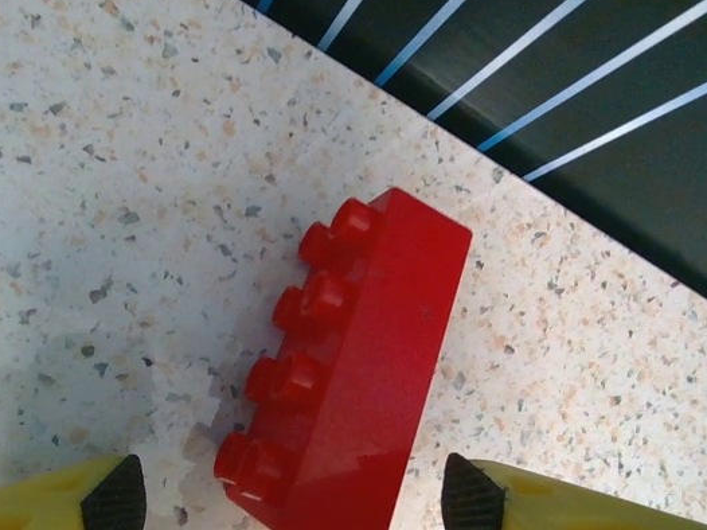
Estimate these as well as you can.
**Question:** tcp to the red lego at (355, 375) along the approach axis, how far
(in inches) Digits only.
**Answer:** 0.4

**Question:** To aim the TCP right at the red lego at (355, 375), is that up or down in the image?
**Answer:** up

**Question:** The red lego at (355, 375) left of the gripper?
**Answer:** no

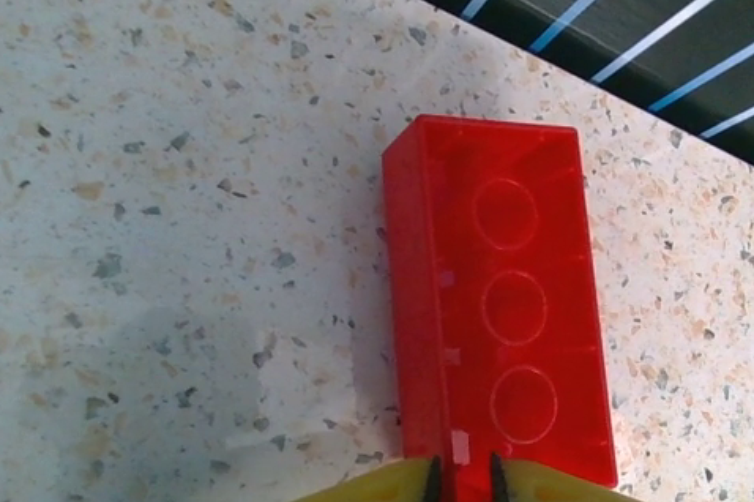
**Question:** tcp to the red lego at (497, 314) along the approach axis, how far
(in inches) Digits only.
**Answer:** 1.2

**Question:** To aim the TCP right at the red lego at (497, 314), is that up or down in the image?
**Answer:** up

